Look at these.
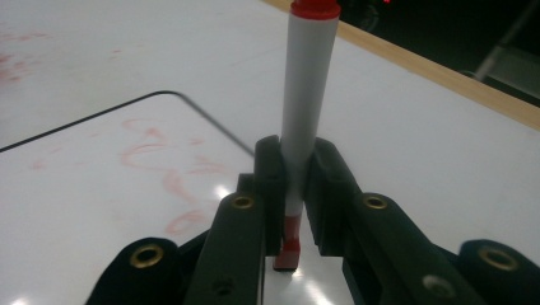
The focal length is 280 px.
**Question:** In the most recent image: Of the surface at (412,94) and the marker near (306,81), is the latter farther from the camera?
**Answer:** no

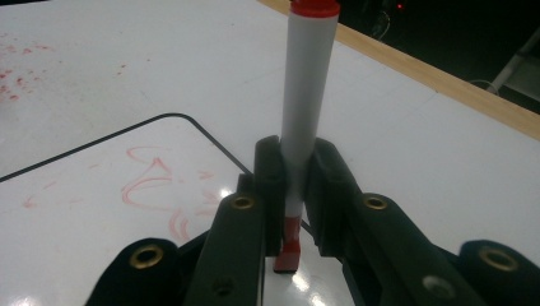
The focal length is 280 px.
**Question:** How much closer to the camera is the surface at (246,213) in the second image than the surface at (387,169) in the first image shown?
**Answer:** 12.8 cm

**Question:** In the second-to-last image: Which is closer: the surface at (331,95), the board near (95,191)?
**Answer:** the board near (95,191)

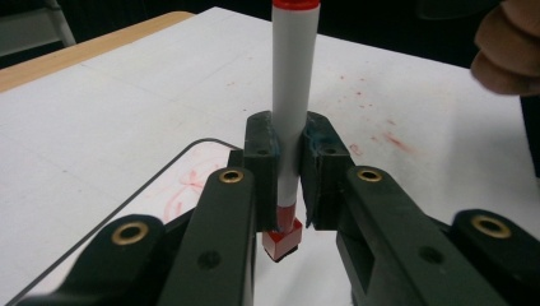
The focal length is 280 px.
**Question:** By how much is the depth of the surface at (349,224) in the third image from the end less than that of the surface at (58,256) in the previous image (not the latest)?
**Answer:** 5.4 cm

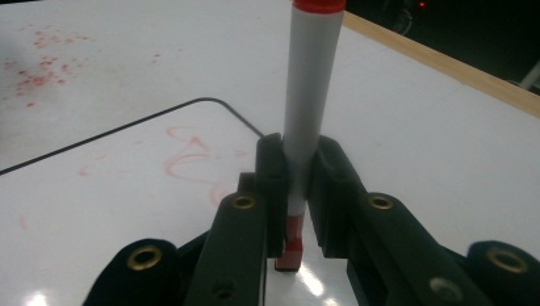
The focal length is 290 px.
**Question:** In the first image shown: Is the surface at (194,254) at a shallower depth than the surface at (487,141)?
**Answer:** yes

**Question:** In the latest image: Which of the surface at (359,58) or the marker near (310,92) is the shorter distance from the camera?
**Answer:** the marker near (310,92)

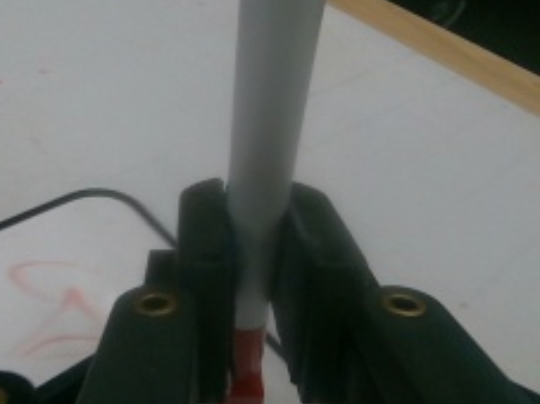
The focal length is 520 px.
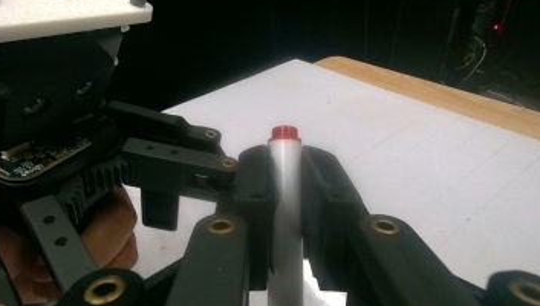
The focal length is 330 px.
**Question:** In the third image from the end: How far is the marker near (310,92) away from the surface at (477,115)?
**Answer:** 24.6 cm

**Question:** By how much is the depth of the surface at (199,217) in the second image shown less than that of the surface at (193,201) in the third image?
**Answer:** 4.7 cm

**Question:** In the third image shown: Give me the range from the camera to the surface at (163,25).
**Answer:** 48.9 cm

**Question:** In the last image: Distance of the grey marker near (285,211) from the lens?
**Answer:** 10.1 cm

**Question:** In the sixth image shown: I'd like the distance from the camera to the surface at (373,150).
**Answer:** 36.4 cm

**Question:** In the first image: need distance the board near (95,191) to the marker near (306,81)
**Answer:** 14.1 cm

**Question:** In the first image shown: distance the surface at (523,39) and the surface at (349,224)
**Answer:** 157.4 cm

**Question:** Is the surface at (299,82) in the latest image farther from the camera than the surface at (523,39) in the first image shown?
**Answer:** no

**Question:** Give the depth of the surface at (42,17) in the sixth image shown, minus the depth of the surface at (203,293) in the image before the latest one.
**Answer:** 2.8 cm

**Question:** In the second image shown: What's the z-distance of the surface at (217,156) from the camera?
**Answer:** 18.4 cm

